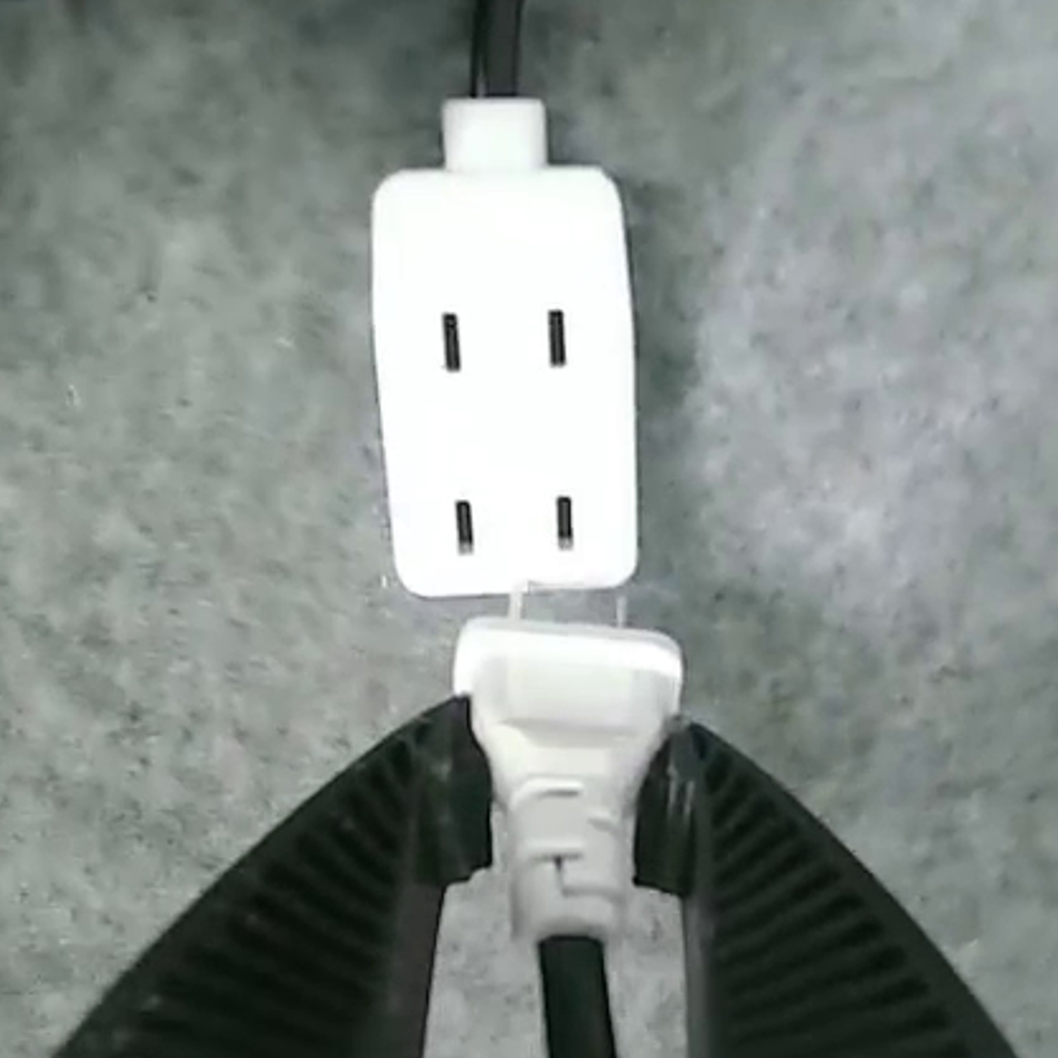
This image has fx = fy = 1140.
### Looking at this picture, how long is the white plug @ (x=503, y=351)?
5.7 centimetres

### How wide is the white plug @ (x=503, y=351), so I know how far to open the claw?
2.9 centimetres

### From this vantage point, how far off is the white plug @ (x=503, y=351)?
13.2 centimetres

